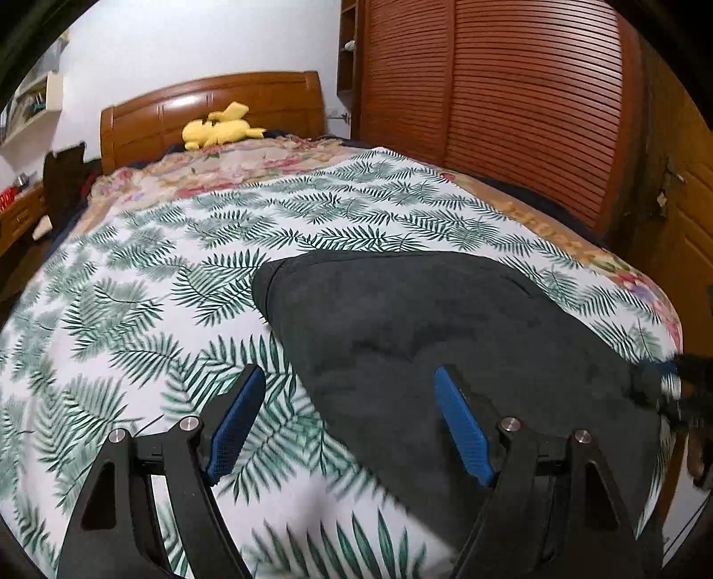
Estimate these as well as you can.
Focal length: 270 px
Prompt: Along the viewing direction, how far away is the slatted wooden wardrobe @ (513, 103) in m? Roughly is fine. Return JSON.
Response: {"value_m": 0.58}

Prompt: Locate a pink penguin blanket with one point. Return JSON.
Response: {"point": null}

Prompt: How much further from the camera does the surface at (538, 131) appear to be than the surface at (186, 318) in m? Roughly is fine. Return JSON.
Response: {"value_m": 0.26}

Prompt: Farther one, the black garment @ (446, 339) or the surface at (424, 400)? Return JSON.
Response: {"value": "black garment @ (446, 339)"}

Prompt: Say the depth of the surface at (308, 195). (Unit: m) Roughly is fine. Return JSON.
Response: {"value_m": 0.61}

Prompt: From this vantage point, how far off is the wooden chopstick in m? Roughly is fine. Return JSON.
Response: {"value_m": null}

Prompt: Locate the yellow plush toy and estimate the distance from the camera (m). Return JSON.
Response: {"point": [221, 129], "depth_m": 1.12}

Prompt: Do you see a palm-leaf bedspread anywhere? Return JSON.
Response: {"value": true}

